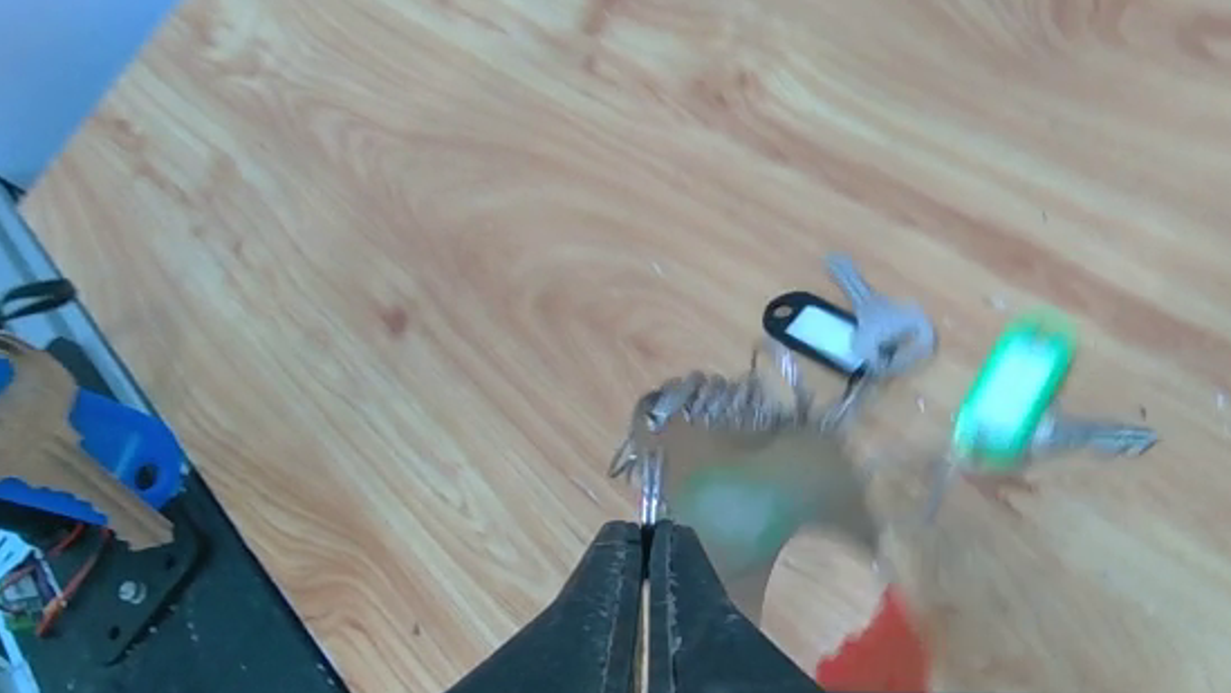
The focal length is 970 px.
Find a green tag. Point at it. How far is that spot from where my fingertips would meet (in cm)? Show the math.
Where the fingertips would meet: pixel (606, 550), depth ≈ 14.9 cm
Green tag: pixel (1028, 366), depth ≈ 28.9 cm
Forward = object depth − fingertip depth = 28.9 − 14.9 = 14.0 cm
Right of the fingertips ≈ 12.1 cm
Down from the fingertips ≈ -3.8 cm
Total distance = √(forward² + right² + down²) = √(14.0² + 12.1² + (-3.8)²) = 18.9 cm
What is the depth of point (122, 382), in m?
0.497
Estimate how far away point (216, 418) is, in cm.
45.3
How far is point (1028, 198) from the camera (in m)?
0.311
